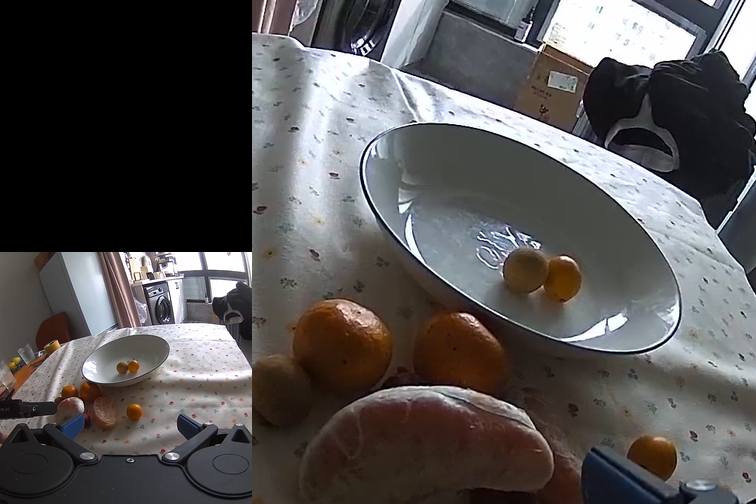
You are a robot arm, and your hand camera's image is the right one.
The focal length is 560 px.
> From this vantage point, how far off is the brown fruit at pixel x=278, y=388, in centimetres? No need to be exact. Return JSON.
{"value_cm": 19}
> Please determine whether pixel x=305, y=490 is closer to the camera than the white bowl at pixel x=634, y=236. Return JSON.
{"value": true}
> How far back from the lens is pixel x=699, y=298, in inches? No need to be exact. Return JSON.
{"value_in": 17}
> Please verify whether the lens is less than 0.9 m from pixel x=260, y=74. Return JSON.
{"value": true}
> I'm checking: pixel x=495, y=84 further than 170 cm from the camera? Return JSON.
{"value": true}
